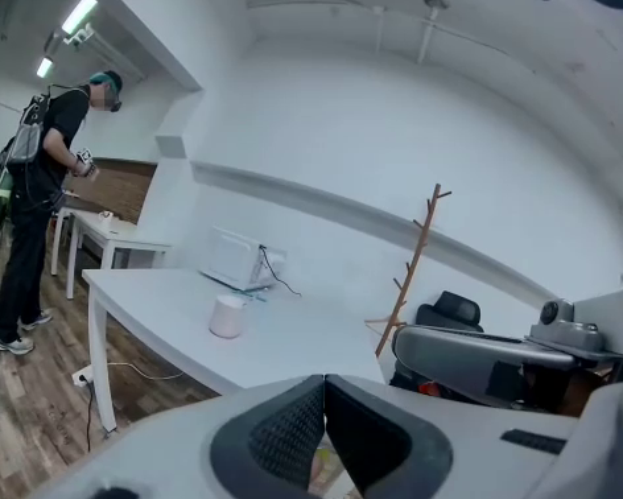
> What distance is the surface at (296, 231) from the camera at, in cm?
Roughly 147.5 cm from the viewpoint.
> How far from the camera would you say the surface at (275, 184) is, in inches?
61.3 in or so.
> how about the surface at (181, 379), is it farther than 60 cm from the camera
Yes
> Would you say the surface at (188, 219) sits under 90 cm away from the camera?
No
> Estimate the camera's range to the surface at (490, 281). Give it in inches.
It's 46.2 in away.
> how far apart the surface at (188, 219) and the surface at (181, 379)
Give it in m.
Straight line: 1.317 m.
